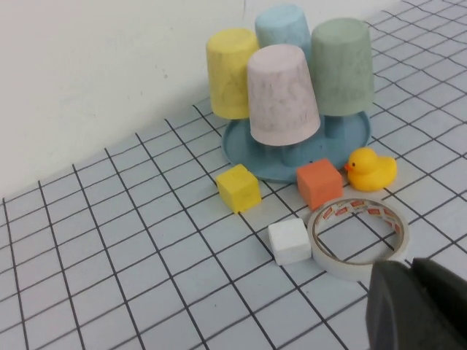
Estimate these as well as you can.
**Question:** The white block: how wide? A rough figure will do. Tell me briefly.
**Answer:** Looks like 4 cm.

**Question:** depth from camera for the white block
A rough figure will do. Answer in a sentence.
**Answer:** I'd say 42 cm.

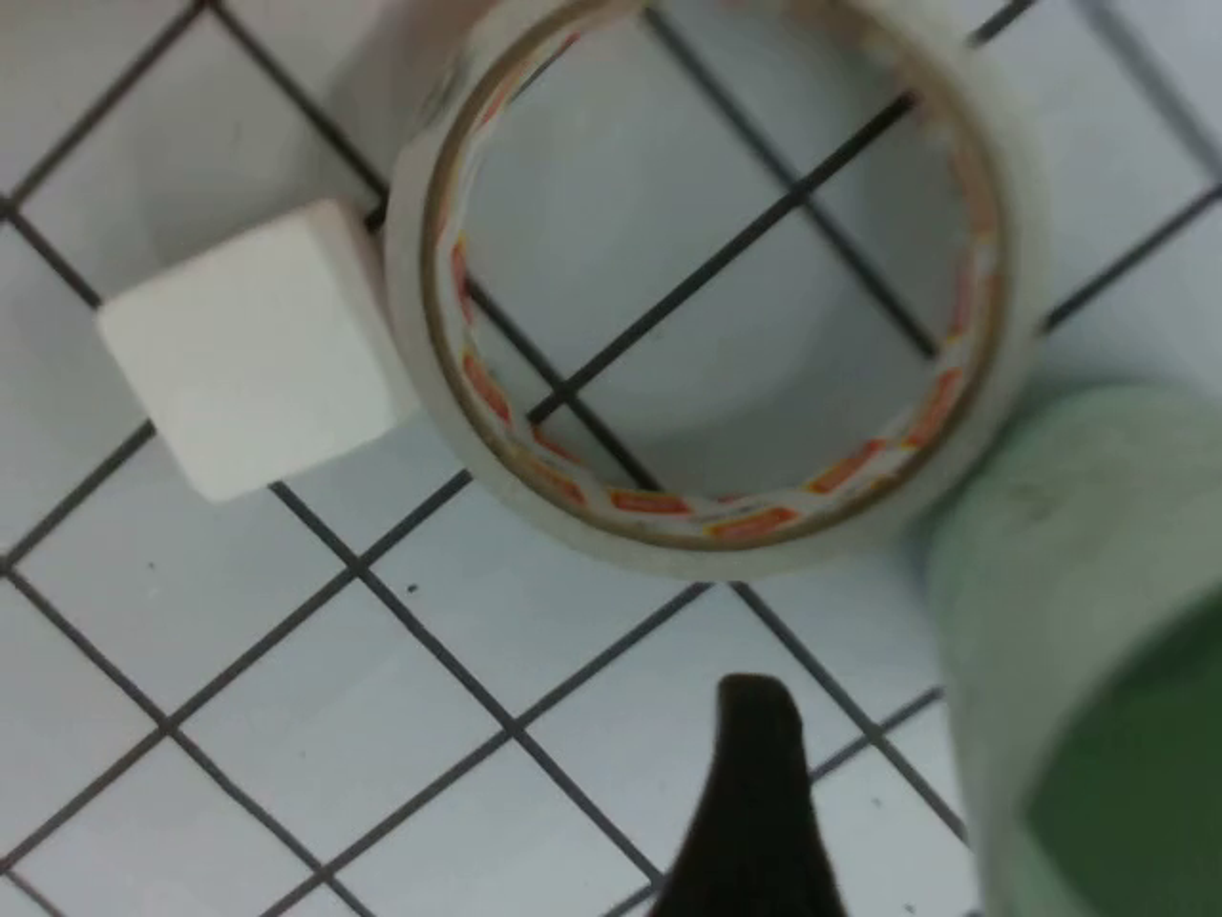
**Question:** depth from camera for the white block
A rough figure will do. Answer in a sentence.
**Answer:** I'd say 16 cm.

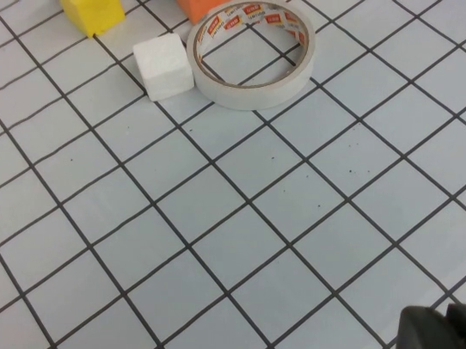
**Question:** depth from camera for the white block
A rough figure will do. Answer in a sentence.
**Answer:** I'd say 36 cm.

